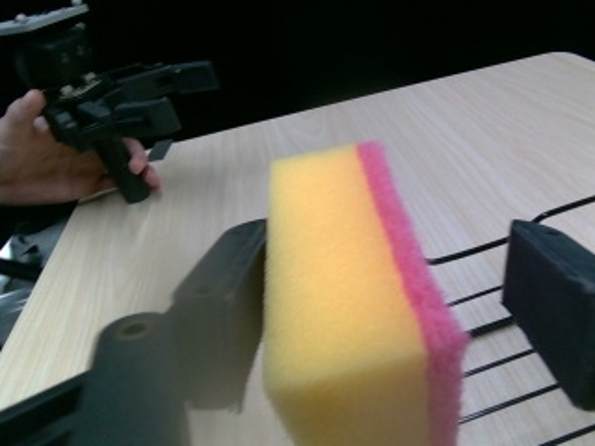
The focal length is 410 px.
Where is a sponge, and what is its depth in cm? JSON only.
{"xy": [365, 339], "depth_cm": 5.2}
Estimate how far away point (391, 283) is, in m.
0.06
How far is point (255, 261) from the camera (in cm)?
8.0
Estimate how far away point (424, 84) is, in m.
0.50
